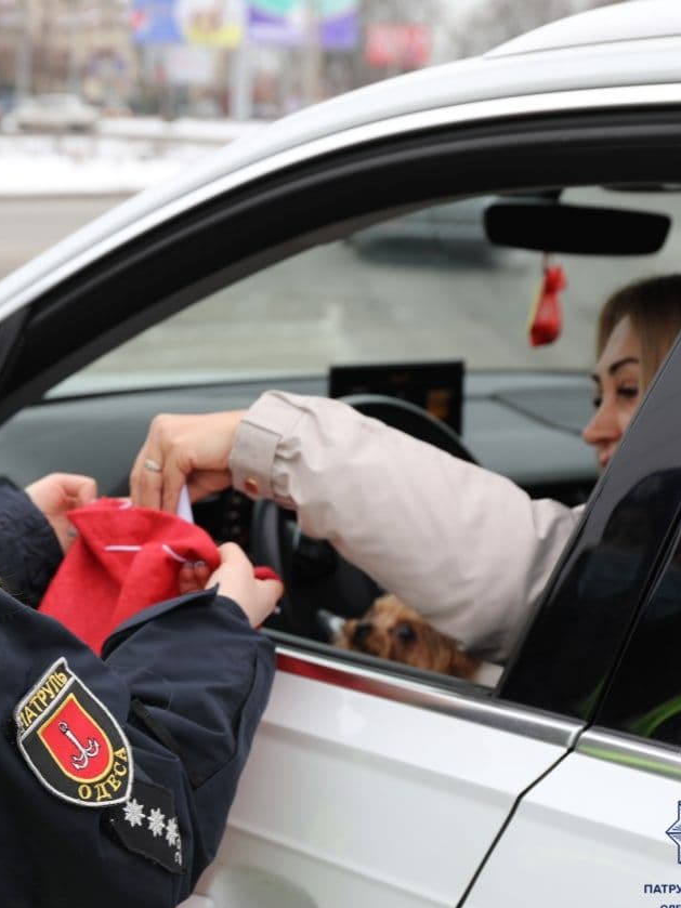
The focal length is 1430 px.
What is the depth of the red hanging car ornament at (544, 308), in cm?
265.0
